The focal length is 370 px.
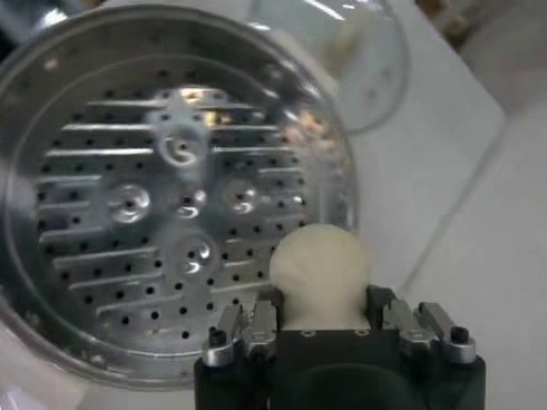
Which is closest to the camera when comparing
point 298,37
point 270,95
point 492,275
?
point 270,95

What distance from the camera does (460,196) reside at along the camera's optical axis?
2.051 ft

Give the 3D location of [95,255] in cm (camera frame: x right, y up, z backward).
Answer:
(-15.4, -4.4, -33.4)

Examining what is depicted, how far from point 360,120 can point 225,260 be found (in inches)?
13.60

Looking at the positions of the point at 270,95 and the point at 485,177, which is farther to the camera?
the point at 485,177

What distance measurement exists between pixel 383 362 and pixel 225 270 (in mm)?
239

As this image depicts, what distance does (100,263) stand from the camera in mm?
334

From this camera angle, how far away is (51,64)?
11.84 inches

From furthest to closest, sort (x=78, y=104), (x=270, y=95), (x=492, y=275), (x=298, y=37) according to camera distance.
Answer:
(x=298, y=37), (x=492, y=275), (x=270, y=95), (x=78, y=104)

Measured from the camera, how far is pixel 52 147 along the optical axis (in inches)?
13.16

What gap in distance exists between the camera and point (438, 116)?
0.634 meters

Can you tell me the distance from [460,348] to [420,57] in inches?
24.60

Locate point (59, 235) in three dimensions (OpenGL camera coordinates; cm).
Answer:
(-18.1, -2.6, -32.9)

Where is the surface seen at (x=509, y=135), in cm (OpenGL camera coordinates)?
(44.1, 13.1, -64.5)

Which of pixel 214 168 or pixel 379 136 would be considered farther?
pixel 379 136

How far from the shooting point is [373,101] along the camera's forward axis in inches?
23.26

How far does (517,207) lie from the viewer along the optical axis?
0.495 m

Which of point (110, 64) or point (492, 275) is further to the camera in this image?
point (492, 275)

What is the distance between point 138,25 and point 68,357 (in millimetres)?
258

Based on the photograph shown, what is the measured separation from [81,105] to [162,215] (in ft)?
0.392

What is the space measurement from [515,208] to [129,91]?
51.3 cm

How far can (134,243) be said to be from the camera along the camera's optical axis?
343mm

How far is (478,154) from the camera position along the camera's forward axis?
25.62 inches
